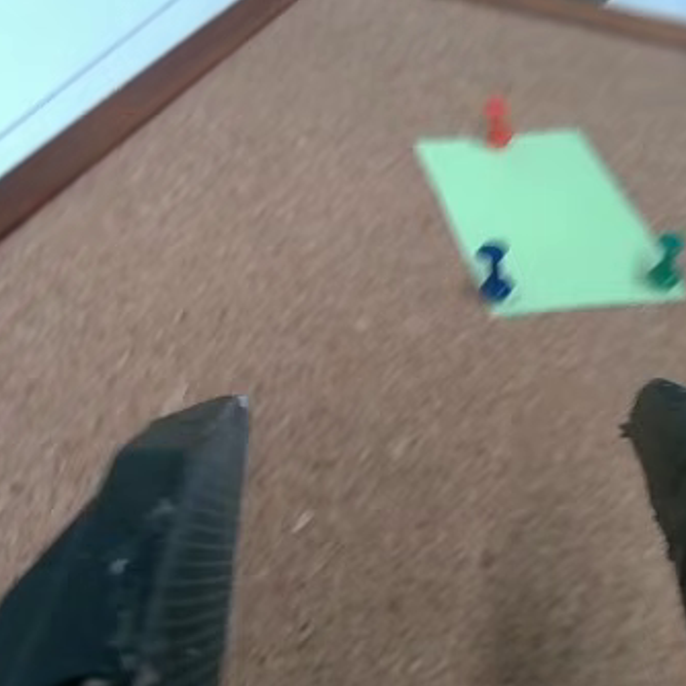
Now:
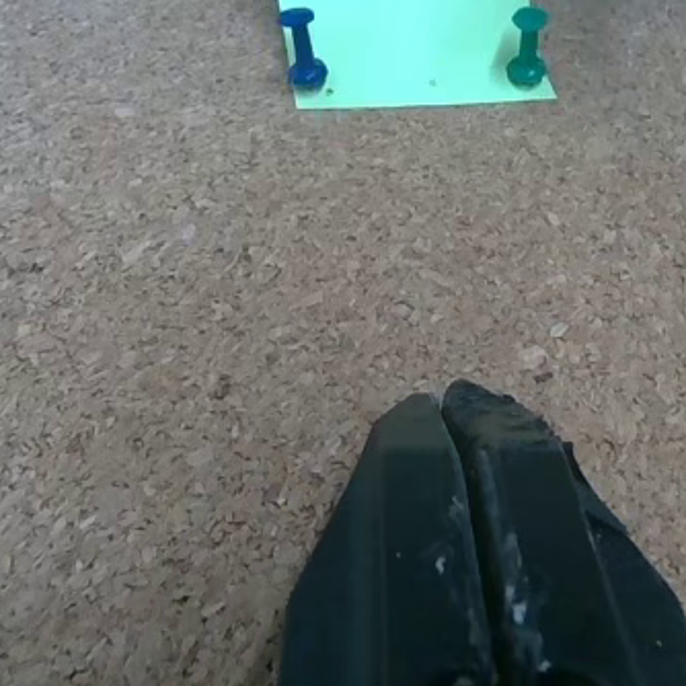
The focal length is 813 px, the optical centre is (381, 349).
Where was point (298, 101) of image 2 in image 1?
[492, 309]
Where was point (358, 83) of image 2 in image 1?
[536, 293]
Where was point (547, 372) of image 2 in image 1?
out of view
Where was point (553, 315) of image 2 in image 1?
out of view
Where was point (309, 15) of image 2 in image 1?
[501, 247]
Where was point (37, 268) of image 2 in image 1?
[330, 462]
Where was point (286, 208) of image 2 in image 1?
[501, 406]
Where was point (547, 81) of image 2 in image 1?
[680, 282]
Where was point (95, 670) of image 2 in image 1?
out of view
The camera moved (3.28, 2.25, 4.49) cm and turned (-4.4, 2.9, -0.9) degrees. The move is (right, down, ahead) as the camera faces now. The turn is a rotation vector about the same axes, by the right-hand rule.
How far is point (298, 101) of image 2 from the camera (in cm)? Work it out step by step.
Same point in image 1: (492, 309)
Lens distortion: small
Corrected for the turn = (492, 309) rotated by (4.4, -2.9, 0.9) degrees = (452, 248)
Disparity in x = 452 - 298 = 154 px
Pixels from centre = 452 - 381 = 71 px
Depth = (focal length * move right - pixels from centre * move ahead) / disparity = (813 * 3.28 - 71 * 4.49) / 154 = (2666.64 - 318.79) / 154 = 2347.85 / 154 = 15.2 cm
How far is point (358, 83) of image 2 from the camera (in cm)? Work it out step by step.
Same point in image 1: (536, 293)
Lens distortion: small
Corrected for the turn = (536, 293) rotated by (4.4, -2.9, 0.9) degrees = (496, 233)
Disparity in y = 233 - 83 = 150 px
Pixels from centre = 233 - 349 = -116 px
Depth = (focal length * move down - pixels from centre * move ahead) / disparity = (813 * 2.25 - (-116) * 4.49) / 150 = (1829.25 - (-520.84)) / 150 = 2350.09 / 150 = 15.7 cm
